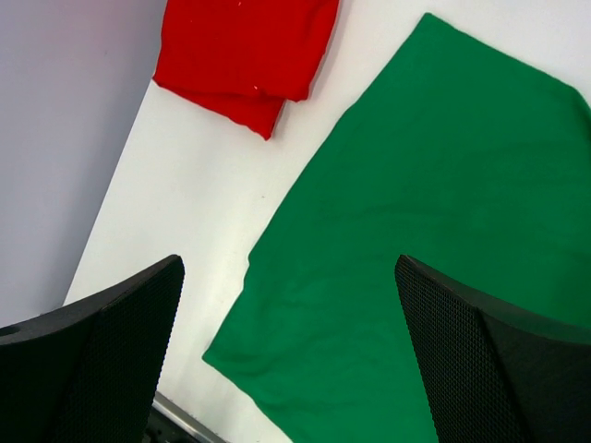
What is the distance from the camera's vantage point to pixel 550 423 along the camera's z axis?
6.7cm

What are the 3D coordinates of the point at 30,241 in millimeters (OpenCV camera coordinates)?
(-358, 24, 484)

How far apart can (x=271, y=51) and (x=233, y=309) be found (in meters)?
0.306

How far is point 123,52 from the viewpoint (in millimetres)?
486

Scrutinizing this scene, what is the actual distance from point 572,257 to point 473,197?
102 millimetres

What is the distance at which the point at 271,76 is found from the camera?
41.0 centimetres

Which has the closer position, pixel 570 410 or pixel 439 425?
pixel 570 410

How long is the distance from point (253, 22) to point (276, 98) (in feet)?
0.296

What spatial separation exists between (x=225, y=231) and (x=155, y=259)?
0.370ft

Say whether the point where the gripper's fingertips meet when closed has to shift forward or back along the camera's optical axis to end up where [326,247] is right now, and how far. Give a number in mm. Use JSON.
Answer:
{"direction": "forward", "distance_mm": 260}

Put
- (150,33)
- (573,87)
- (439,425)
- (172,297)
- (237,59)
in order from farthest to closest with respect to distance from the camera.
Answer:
(150,33)
(237,59)
(573,87)
(172,297)
(439,425)

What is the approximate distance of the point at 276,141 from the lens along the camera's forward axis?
1.441 ft

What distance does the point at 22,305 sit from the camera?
514 millimetres

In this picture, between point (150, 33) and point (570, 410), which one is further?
point (150, 33)

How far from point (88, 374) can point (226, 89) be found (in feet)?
1.346

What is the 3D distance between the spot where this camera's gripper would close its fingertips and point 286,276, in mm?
276

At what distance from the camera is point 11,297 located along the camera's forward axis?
49.4cm

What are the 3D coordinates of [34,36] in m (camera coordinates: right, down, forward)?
(-0.286, -0.204, 0.392)

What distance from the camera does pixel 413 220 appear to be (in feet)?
1.253

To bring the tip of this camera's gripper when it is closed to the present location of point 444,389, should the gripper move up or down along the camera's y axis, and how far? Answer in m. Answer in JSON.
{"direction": "down", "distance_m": 0.032}

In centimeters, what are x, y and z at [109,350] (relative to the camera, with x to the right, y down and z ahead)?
(-4.8, 3.2, 9.2)

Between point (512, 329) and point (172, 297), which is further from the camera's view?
point (172, 297)

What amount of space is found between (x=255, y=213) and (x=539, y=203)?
0.983 feet

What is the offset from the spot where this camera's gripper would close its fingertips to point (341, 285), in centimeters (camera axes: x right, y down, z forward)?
(5.3, 5.1, 25.3)

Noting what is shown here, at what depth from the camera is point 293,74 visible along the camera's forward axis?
404 mm

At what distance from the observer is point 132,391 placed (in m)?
0.105

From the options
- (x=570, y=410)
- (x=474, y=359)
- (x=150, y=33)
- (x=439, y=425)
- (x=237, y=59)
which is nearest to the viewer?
(x=570, y=410)
